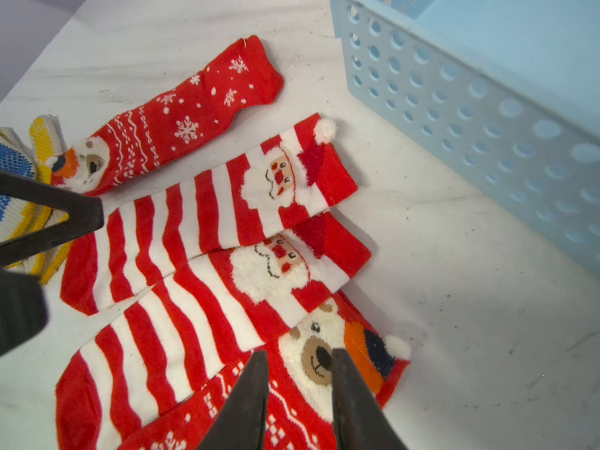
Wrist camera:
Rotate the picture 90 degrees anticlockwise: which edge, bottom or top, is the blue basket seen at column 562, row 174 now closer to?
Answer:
top
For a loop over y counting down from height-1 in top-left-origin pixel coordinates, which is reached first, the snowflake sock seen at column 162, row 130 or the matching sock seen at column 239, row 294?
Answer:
the matching sock
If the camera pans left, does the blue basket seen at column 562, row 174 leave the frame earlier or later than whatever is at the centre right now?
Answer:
earlier
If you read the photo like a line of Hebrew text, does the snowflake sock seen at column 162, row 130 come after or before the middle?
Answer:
after
